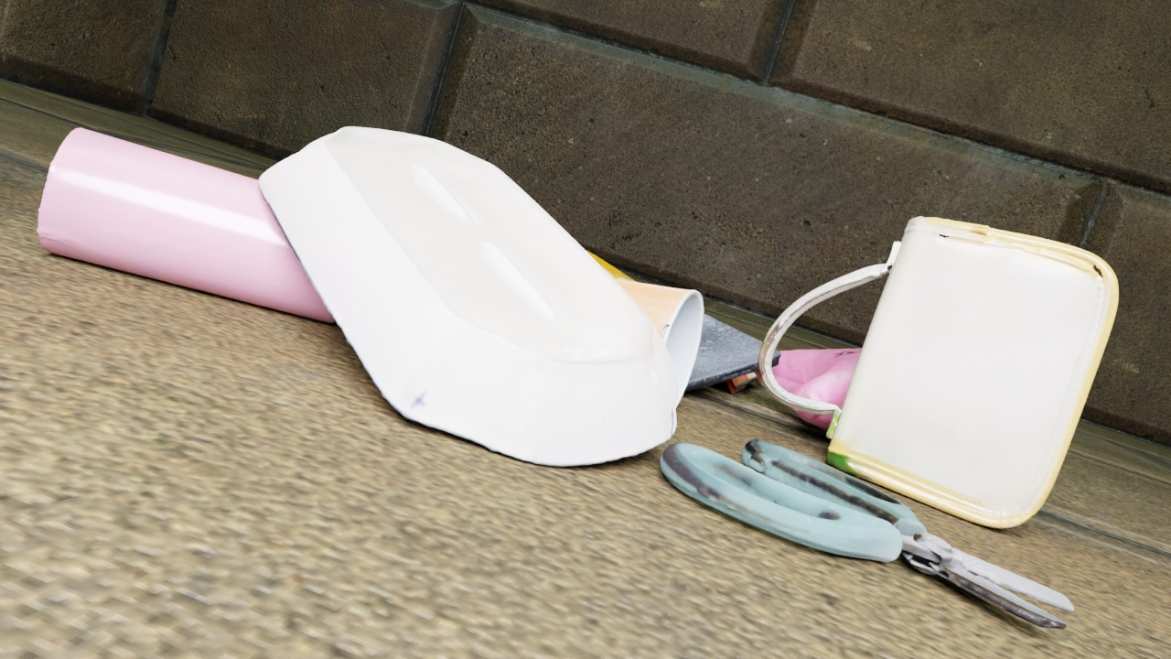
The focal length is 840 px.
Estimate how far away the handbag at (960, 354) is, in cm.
51.2
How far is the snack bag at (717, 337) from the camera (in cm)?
77.8
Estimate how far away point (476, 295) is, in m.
0.400
